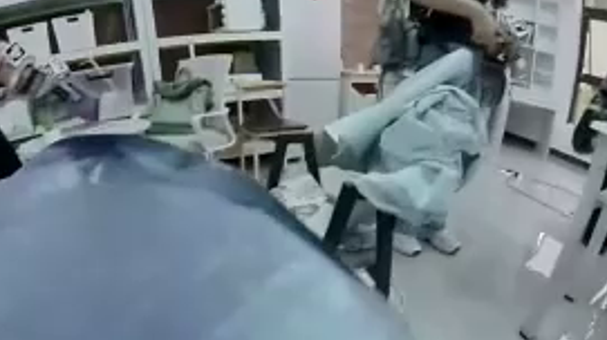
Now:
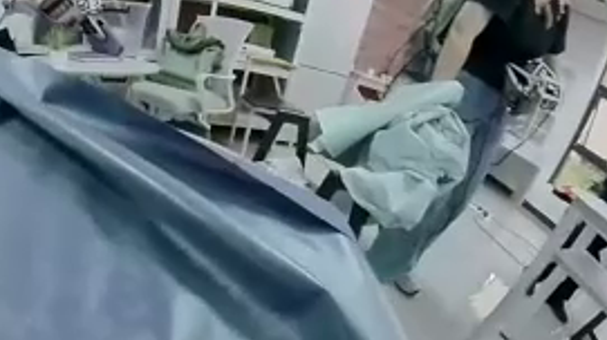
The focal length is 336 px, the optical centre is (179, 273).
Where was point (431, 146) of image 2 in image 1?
[440, 131]
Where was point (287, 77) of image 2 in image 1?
[281, 95]
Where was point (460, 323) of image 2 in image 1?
[521, 297]
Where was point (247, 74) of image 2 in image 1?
[241, 104]
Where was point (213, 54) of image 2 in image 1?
[203, 94]
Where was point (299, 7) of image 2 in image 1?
[272, 26]
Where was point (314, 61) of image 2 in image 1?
[302, 72]
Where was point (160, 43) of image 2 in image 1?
[150, 97]
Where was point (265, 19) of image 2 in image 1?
[243, 46]
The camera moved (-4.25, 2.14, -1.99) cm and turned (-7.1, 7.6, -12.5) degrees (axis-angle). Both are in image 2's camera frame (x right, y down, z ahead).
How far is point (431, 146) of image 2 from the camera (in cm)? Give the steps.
In image 1: (440, 131)
Lens distortion: too large to triangulate
Estimated depth: about 61.2 cm
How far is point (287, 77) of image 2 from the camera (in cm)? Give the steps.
In image 1: (281, 95)
Lens distortion: too large to triangulate
Estimated depth: about 227.2 cm
